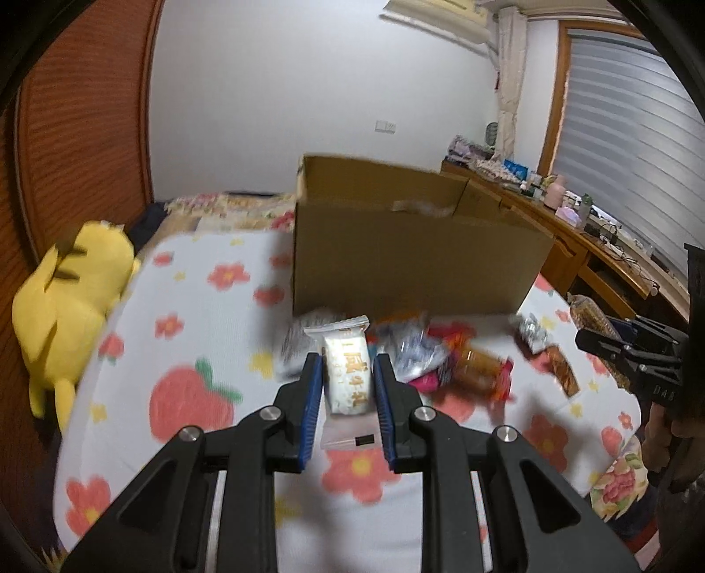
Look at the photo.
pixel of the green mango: Green mango not visible.
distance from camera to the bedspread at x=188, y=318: 10 in.
